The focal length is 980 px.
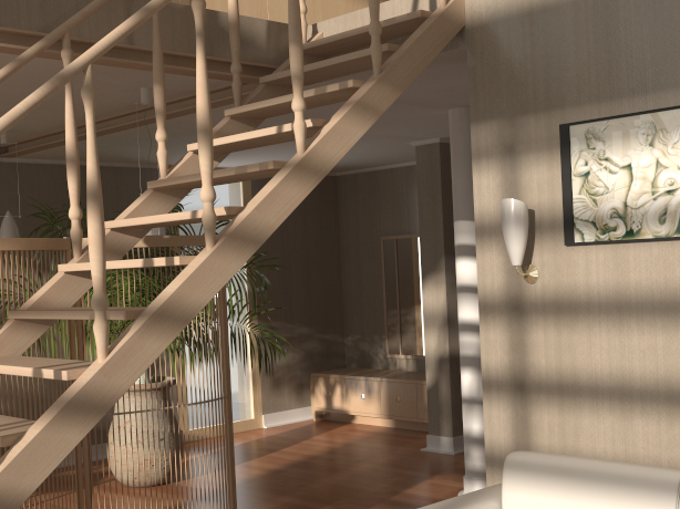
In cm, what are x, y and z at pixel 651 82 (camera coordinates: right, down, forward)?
(117, -64, 362)

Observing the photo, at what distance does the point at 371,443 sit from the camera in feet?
26.4

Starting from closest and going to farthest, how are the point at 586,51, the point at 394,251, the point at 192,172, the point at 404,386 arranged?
the point at 586,51 < the point at 192,172 < the point at 404,386 < the point at 394,251

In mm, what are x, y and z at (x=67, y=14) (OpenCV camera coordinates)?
(-1133, -998, 4206)

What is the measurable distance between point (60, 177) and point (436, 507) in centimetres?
532

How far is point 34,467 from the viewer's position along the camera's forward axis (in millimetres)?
2900

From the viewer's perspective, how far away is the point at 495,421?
4217 mm

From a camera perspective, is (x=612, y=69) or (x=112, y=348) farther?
(x=612, y=69)

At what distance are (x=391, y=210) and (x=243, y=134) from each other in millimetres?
5309

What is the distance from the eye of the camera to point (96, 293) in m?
3.08

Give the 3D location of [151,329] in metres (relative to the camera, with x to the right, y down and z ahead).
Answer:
(-0.60, 0.24, 3.18)

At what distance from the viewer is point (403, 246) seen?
9214 millimetres

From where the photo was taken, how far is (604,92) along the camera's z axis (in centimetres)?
378

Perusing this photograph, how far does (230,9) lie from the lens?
4.63m

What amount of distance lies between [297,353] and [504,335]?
543 cm

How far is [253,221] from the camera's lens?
3.47m

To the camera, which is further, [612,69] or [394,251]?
[394,251]

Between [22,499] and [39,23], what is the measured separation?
2.09 meters

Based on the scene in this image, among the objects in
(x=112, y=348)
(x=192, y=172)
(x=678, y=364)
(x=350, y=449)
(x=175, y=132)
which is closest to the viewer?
(x=112, y=348)

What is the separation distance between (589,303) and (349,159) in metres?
5.04

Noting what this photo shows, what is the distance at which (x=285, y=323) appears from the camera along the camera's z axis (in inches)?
369

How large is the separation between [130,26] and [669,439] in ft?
7.90
